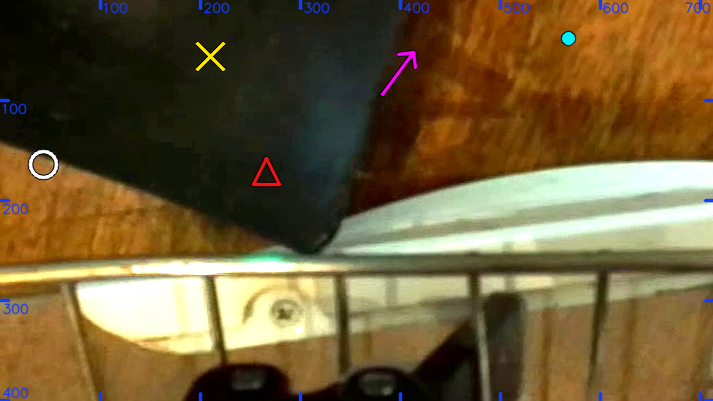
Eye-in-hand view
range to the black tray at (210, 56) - 6.2 inches
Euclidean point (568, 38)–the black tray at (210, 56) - 2.9 inches
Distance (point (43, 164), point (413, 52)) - 3.4 inches
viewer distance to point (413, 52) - 6.8 inches
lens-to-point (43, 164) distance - 7.5 inches
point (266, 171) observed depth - 6.3 inches
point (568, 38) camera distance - 6.6 inches
